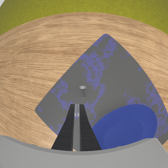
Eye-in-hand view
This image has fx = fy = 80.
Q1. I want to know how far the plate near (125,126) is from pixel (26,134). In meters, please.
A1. Close to 0.420 m.

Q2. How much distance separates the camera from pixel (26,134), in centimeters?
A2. Somewhere near 27.7 cm.

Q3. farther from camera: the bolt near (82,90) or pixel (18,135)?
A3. That's pixel (18,135).

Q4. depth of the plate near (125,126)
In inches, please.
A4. That's 8.4 in.

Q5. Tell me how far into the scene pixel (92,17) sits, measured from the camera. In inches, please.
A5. I'd estimate 8.3 in.

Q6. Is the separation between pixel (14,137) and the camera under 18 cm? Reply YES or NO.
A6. NO.

